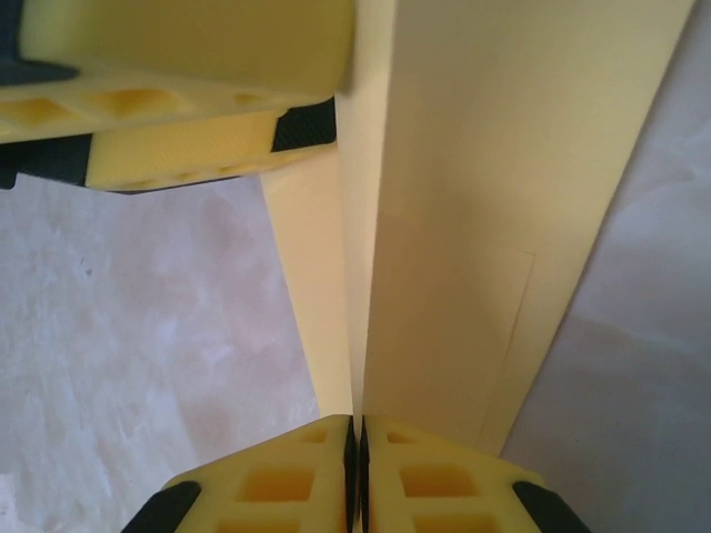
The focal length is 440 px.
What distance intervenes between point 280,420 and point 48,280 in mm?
174

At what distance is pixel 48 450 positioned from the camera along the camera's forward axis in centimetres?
20.2

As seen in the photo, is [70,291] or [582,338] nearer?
[582,338]

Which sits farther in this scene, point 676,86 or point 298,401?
point 298,401

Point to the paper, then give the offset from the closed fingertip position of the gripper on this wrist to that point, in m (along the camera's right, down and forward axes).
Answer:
[468, 221], offset (0.022, -0.045, -0.004)

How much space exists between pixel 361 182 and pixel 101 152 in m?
0.06

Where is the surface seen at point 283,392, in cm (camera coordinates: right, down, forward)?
(-2.0, 3.4, 12.3)

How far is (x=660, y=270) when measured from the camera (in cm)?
7.6

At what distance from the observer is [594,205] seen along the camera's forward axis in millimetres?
81

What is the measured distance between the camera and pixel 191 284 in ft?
0.50

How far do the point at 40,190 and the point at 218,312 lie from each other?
0.574ft

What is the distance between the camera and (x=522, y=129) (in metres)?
0.08

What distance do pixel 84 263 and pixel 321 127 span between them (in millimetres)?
155

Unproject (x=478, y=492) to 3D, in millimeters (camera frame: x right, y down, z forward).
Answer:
(18, 32, 62)

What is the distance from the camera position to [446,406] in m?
0.09

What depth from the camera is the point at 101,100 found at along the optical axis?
50 mm

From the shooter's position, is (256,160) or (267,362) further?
(267,362)

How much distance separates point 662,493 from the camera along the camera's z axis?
0.237ft
